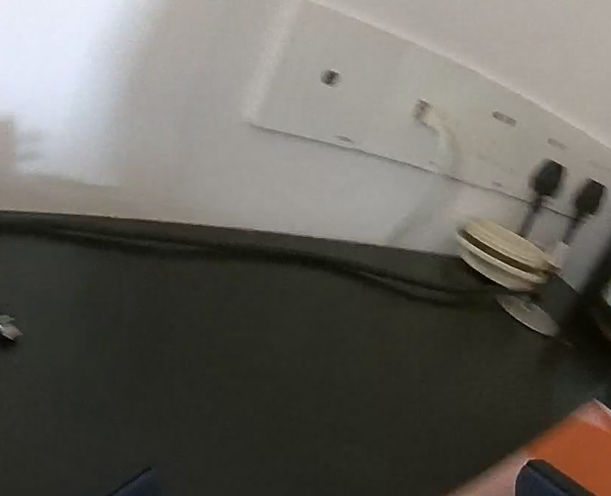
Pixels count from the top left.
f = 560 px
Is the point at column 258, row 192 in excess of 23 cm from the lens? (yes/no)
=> Yes
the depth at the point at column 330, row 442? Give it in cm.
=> 22.5 cm
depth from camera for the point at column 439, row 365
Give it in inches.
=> 12.4 in
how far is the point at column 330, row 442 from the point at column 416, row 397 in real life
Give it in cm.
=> 7.0 cm
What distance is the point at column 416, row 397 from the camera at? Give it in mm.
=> 277 mm
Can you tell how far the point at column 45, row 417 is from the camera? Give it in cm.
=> 18.0 cm
